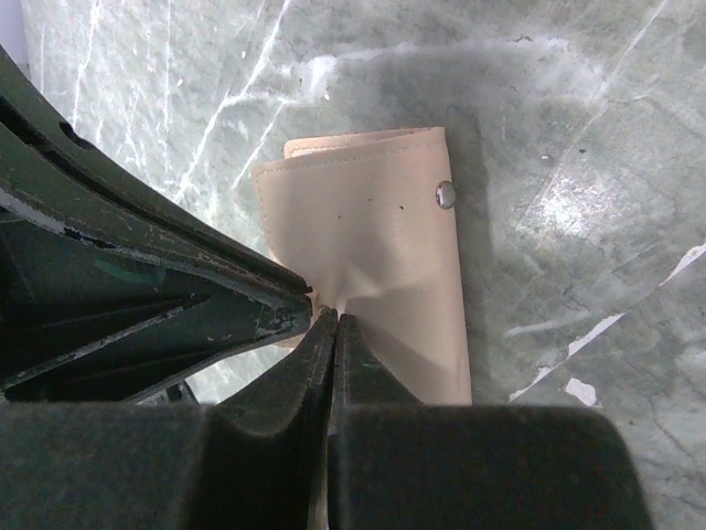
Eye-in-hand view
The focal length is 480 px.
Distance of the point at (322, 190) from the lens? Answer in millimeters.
~140 mm
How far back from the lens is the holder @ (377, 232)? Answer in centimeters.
~12.8 cm
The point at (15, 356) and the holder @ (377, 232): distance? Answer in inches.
~3.6 in
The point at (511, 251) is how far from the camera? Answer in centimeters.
~12.0 cm
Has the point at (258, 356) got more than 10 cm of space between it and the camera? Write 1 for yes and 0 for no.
1
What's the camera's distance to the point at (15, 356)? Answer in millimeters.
~112 mm
